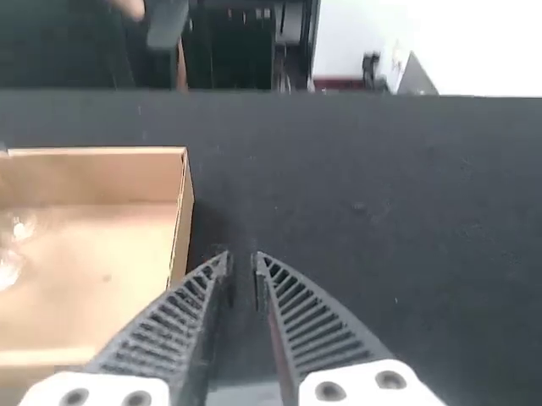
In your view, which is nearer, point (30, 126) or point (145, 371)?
point (145, 371)

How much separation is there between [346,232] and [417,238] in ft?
0.156

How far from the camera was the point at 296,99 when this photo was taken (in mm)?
357

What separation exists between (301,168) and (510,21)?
0.573m

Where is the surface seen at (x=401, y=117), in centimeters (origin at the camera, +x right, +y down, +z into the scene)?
(11.9, -7.3, 33.5)

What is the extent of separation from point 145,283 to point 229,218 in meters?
0.072

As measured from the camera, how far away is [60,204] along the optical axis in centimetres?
28.3

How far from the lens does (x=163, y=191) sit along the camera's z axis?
277mm

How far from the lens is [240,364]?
21.4 cm

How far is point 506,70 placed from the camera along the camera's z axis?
2.137ft

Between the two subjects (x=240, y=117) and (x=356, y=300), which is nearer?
(x=356, y=300)

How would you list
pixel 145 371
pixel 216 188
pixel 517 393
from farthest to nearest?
pixel 216 188, pixel 517 393, pixel 145 371

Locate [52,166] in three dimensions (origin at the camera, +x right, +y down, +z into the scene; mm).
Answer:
(-140, -23, 255)

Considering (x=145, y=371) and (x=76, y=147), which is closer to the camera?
(x=145, y=371)

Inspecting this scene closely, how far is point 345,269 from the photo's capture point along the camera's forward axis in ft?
0.817

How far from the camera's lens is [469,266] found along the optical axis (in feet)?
0.816

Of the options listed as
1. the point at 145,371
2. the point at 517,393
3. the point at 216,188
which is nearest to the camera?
the point at 145,371

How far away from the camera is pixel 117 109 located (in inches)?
13.92

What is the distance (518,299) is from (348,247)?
106mm

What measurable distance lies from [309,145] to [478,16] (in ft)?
2.054

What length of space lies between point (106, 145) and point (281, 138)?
0.147 meters

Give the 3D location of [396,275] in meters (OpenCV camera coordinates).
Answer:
(0.084, 0.048, 0.246)

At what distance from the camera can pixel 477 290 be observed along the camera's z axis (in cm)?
23.9
